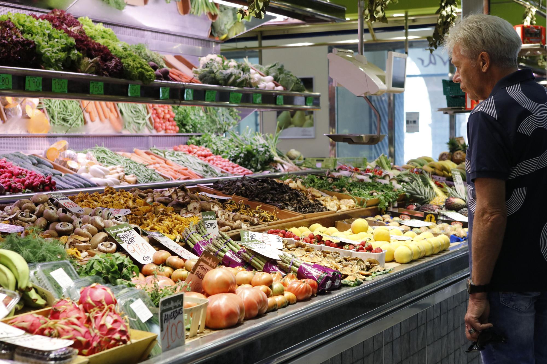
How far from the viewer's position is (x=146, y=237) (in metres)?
3.18

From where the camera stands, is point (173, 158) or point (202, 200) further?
point (173, 158)

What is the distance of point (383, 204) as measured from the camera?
501 cm

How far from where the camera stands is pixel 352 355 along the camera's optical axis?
9.30ft

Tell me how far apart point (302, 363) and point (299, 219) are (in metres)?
1.88

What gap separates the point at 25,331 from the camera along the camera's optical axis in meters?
1.82

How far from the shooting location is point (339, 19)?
16.0 feet

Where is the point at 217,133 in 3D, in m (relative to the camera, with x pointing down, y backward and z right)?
(-0.68, -7.36, -0.78)

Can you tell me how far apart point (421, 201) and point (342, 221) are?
156cm

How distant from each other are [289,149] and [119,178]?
714 cm

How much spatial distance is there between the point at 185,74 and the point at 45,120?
1516mm

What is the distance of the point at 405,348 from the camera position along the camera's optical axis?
3291 millimetres

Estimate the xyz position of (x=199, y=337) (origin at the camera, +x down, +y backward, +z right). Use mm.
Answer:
(631, -2141, -299)

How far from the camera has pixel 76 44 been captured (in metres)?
4.06

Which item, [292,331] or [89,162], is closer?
[292,331]

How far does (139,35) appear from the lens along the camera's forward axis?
6078mm

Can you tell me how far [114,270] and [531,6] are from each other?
6.29m

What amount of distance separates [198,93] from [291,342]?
115 inches

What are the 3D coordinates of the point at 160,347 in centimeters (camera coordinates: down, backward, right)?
(61, -195, -42)

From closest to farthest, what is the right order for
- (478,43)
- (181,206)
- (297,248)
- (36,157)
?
(478,43), (297,248), (181,206), (36,157)

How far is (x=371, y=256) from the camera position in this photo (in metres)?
3.32

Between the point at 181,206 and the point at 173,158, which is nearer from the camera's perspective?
the point at 181,206

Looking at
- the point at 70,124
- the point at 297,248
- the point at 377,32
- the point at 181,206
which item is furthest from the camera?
the point at 377,32
